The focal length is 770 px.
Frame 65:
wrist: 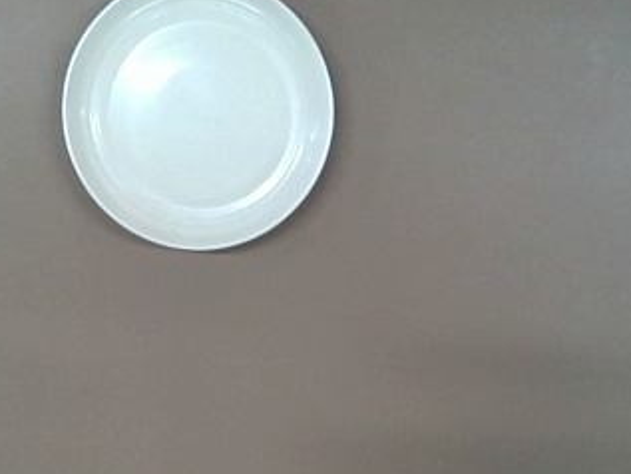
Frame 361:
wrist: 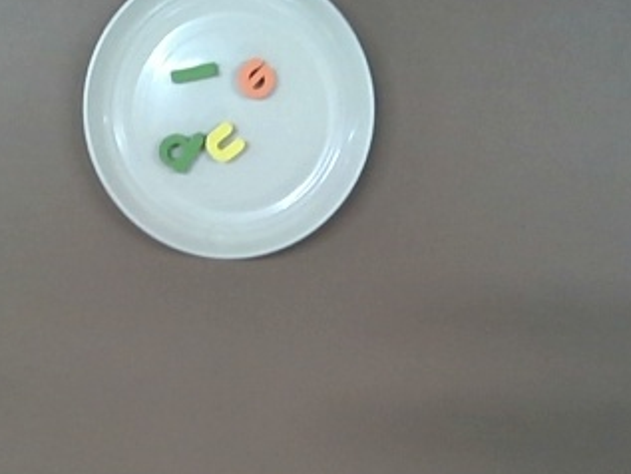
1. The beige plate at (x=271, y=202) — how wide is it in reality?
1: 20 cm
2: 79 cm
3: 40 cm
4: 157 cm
1
